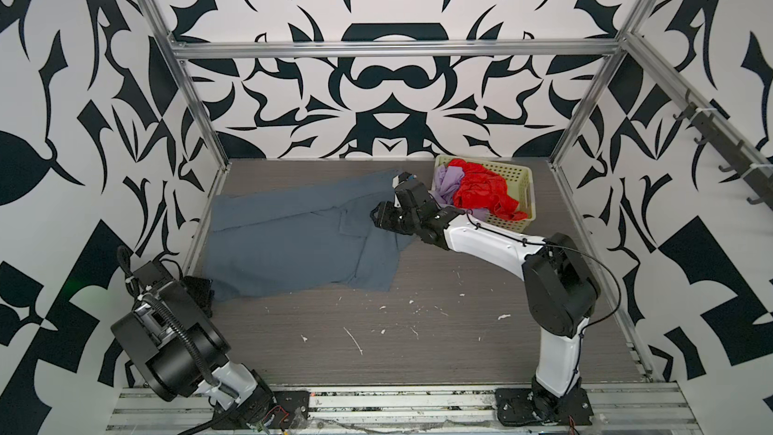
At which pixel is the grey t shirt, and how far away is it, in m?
(324, 230), 1.051 m
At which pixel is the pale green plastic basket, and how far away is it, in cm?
(519, 180), 114.0 cm
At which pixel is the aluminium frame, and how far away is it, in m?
(153, 409), 0.770 m
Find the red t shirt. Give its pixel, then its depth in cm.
(479, 188), 100.3 cm
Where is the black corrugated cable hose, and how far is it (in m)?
(212, 379), 0.508 m
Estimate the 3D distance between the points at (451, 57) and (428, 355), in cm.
79.4
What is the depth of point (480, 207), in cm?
98.8
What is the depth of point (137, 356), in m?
0.440
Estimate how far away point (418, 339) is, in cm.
85.2
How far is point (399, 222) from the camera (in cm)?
79.9
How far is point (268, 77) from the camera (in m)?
1.034
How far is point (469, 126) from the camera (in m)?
1.182
